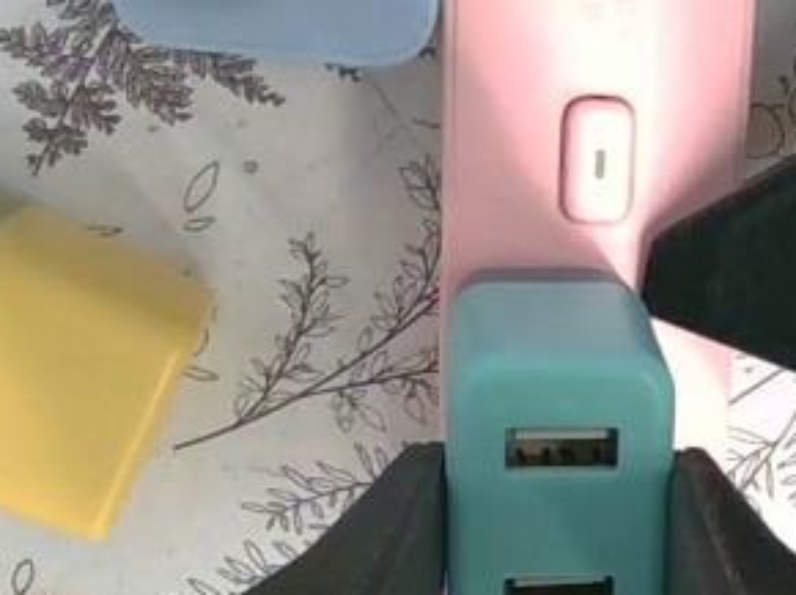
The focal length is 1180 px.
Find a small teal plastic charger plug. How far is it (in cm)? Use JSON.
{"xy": [558, 445], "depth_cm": 13.2}
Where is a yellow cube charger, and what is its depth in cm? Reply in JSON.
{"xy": [17, 333], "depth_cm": 16.6}
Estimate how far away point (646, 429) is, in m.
0.130
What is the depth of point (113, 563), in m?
0.205
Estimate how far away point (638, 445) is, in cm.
13.1
